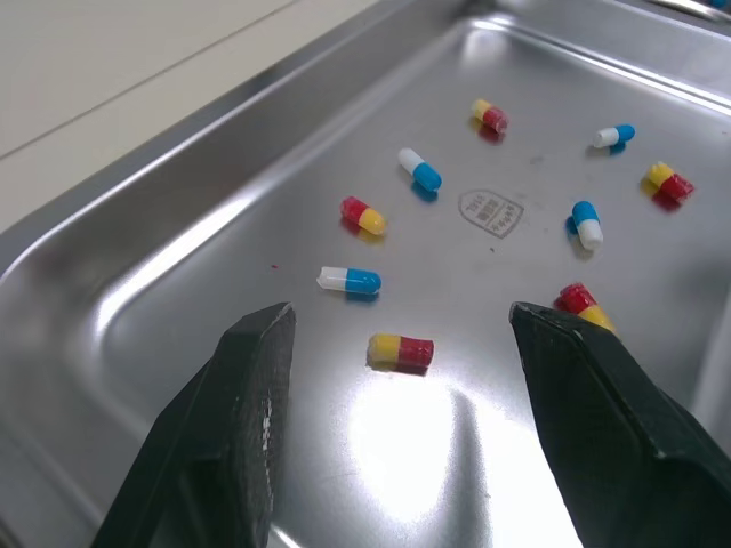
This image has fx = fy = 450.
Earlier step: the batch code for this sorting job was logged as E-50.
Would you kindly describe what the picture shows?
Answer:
Two black gripper fingers reach over a shiny metal tray scattered with red-yellow and blue-white capsules.
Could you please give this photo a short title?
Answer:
Capsules scattered on a metal tray
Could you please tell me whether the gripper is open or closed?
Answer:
The gripper is open.
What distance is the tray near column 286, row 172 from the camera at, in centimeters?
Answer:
17.3 cm
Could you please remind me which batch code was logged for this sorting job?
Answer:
The logged batch code was E-50.
